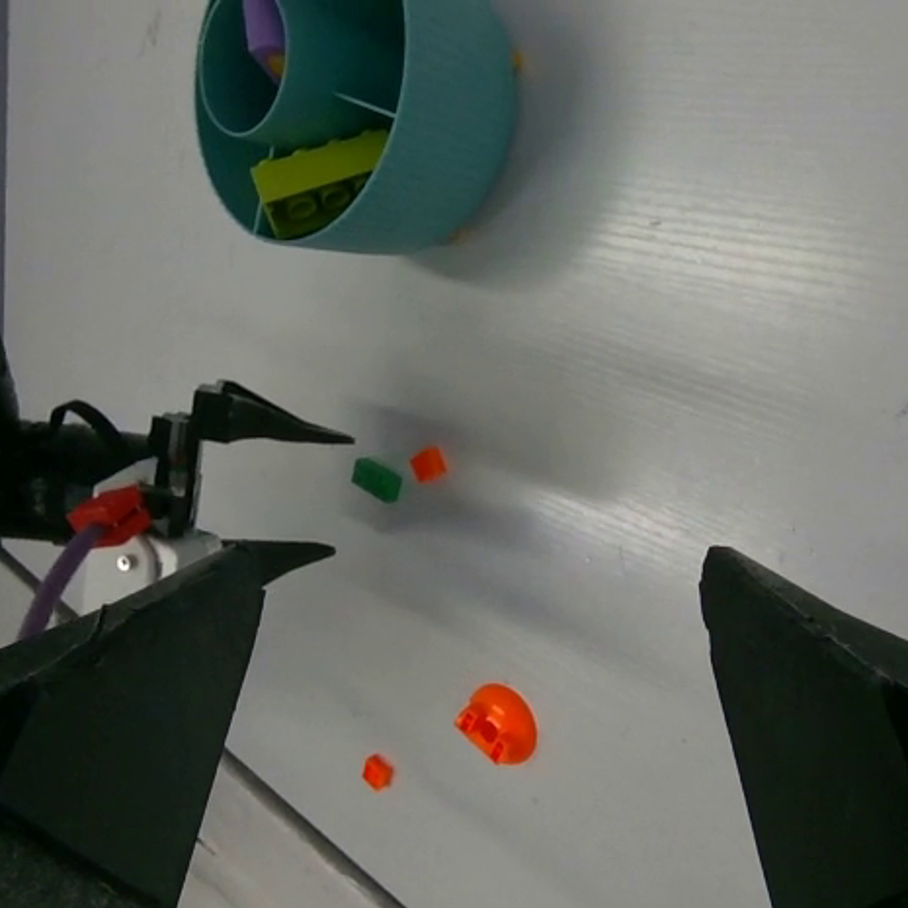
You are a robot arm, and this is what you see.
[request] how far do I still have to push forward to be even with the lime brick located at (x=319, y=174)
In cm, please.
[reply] about 23.6cm
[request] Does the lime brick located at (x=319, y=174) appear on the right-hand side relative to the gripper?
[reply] no
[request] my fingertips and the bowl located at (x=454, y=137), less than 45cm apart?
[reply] yes
